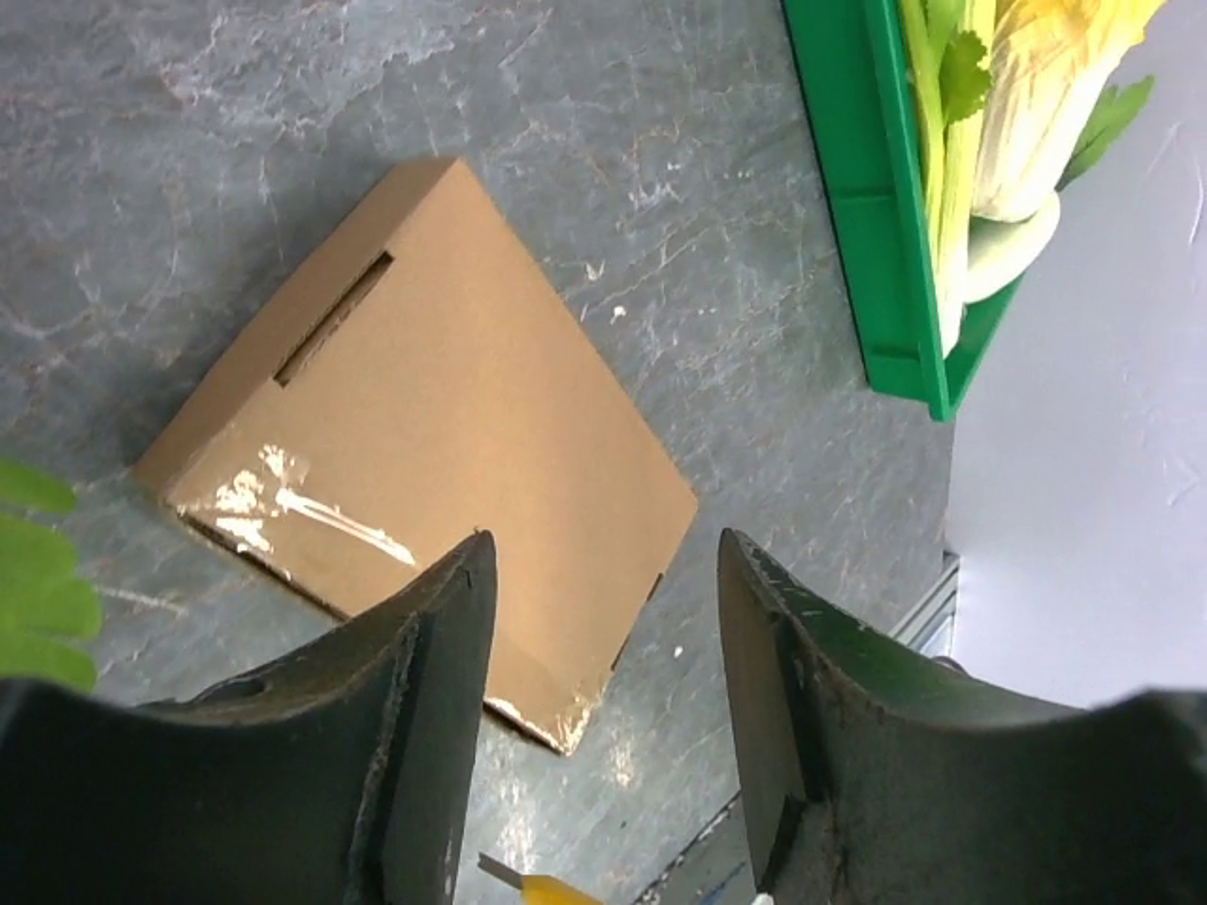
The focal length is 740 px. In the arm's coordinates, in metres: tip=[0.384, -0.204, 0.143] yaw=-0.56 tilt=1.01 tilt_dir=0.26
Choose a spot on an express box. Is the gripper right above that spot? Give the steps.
Express box: pixel (425, 434)
Spot straight below the gripper: (350, 474)
Gap right in the picture ~ 0.027 m
Gap up in the picture ~ 0.008 m
Picture right, in the arm's axes = (cos(yaw), sin(yaw)) = (cos(-0.56), sin(-0.56)) = (0.847, -0.531)
Picture up, in the arm's axes = (-sin(yaw), cos(yaw)) = (0.531, 0.847)
Move = gap right * picture right + gap up * picture up = 0.027 * (0.847, -0.531) + 0.008 * (0.531, 0.847) = (0.027, -0.008) m
Target = tip + move = (0.384, -0.204) + (0.027, -0.008) = (0.411, -0.212) m
Distance to move = sqrt(0.027**2 + (-0.008)**2) = 0.028 m
Lined up (within 0.02 m)? 0.028 >= 0.02, so no
